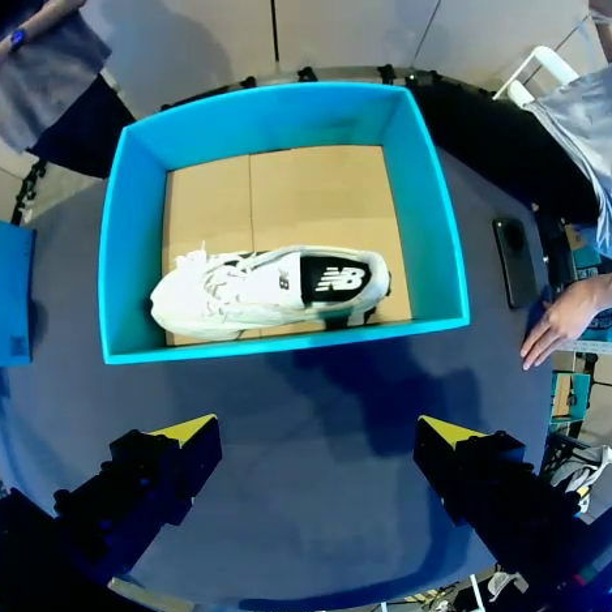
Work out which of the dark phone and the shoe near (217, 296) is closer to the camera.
the shoe
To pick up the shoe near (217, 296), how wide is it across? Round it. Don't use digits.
eight centimetres
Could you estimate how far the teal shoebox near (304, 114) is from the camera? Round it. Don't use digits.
twenty-nine centimetres
